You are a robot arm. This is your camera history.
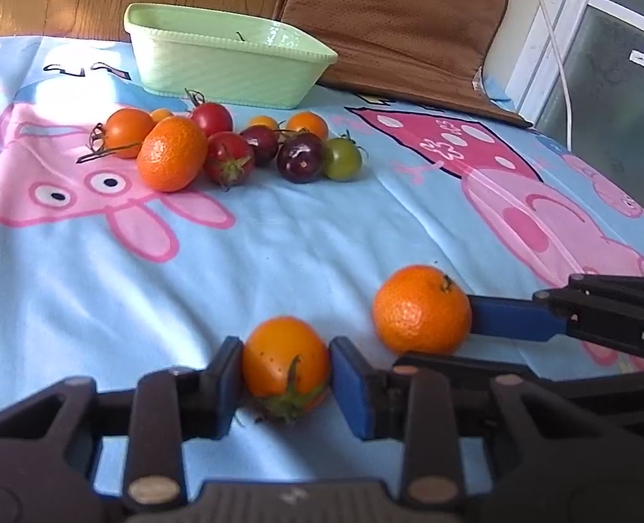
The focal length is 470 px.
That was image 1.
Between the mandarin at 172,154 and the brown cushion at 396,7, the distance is 50.8 centimetres.
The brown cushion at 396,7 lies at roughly 58.5 centimetres from the camera.
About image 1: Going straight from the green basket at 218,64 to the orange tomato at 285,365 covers 26.1 centimetres.
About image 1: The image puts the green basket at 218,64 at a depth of 32.1 centimetres.
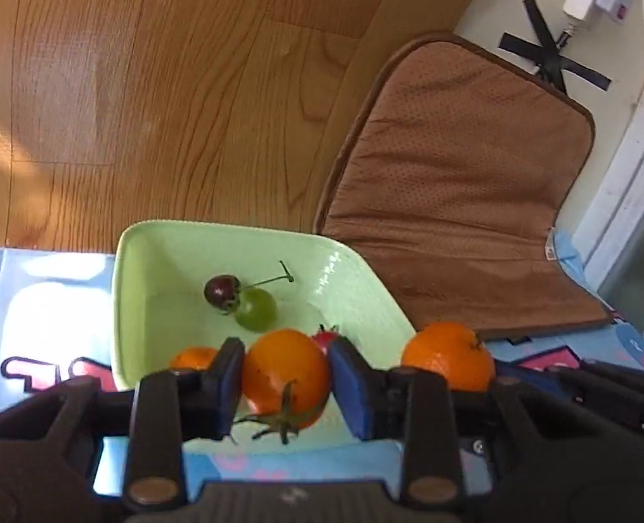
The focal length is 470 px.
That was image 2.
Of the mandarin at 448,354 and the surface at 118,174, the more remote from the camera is the surface at 118,174.
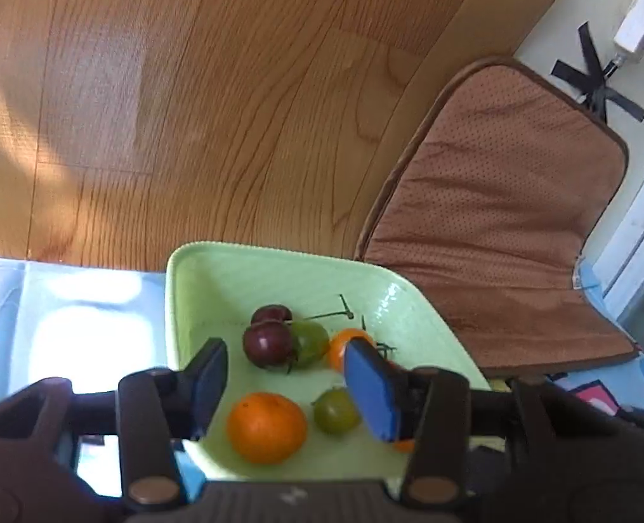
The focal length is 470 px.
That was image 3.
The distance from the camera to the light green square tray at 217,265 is 29.0 centimetres.
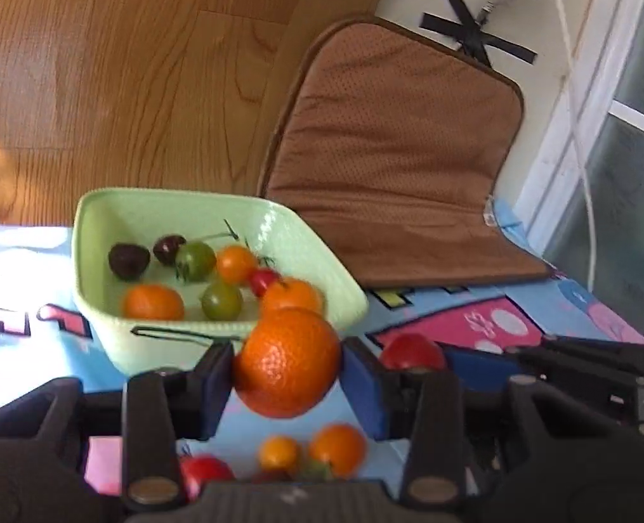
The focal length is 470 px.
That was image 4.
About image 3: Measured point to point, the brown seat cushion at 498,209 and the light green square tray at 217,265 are 31.1 centimetres apart.
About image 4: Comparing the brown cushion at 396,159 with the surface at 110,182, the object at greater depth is the brown cushion at 396,159.
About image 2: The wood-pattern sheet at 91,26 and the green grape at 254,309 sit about 22.8 centimetres from each other.
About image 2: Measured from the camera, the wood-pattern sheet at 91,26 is 27.1 centimetres away.
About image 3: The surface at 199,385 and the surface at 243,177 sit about 26.9 centimetres from each other.
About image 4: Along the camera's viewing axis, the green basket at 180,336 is 22.6 centimetres out.
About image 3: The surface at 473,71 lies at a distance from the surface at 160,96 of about 24.9 centimetres.
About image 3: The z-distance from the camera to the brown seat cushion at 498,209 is 46.9 centimetres.
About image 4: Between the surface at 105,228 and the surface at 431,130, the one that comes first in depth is the surface at 105,228.
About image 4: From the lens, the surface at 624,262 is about 62.7 centimetres away.
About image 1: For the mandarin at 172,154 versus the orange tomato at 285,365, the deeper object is the mandarin.
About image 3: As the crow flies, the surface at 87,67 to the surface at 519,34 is 33.9 centimetres.
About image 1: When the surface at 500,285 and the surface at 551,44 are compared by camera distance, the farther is the surface at 551,44.
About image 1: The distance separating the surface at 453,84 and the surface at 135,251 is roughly 61.9 centimetres.
